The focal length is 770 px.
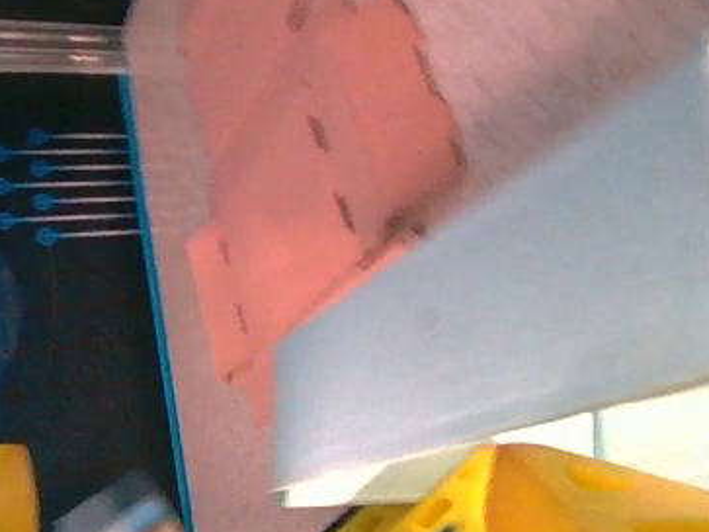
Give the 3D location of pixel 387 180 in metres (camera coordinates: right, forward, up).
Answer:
(0.014, 0.330, 0.037)

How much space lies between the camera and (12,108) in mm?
745

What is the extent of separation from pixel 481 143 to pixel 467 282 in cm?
17.0

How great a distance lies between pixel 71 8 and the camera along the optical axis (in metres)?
0.75

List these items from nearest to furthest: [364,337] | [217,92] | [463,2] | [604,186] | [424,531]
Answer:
1. [604,186]
2. [364,337]
3. [424,531]
4. [463,2]
5. [217,92]

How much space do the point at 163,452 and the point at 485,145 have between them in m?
0.53

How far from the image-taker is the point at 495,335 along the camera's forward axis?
0.410ft

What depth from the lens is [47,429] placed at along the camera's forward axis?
26.40 inches

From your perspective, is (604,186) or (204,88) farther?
(204,88)

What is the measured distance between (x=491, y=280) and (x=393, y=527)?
4.43 inches

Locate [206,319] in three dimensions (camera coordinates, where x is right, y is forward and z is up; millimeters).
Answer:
(-101, 519, -36)

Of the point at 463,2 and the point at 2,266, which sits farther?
the point at 2,266

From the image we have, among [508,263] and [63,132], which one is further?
[63,132]

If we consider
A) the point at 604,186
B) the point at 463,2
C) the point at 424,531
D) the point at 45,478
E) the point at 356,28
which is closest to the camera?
the point at 604,186

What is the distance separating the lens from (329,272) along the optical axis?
15.20 inches

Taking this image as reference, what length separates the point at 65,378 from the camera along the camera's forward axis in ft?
2.27

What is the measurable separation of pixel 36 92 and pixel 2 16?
0.09m

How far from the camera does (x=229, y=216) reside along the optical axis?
0.48 metres

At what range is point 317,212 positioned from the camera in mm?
389

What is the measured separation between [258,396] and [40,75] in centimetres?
48.8

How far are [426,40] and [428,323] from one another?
203 millimetres

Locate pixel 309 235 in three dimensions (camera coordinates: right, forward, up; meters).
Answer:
(-0.024, 0.400, 0.016)

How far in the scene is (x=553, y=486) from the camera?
0.08 metres
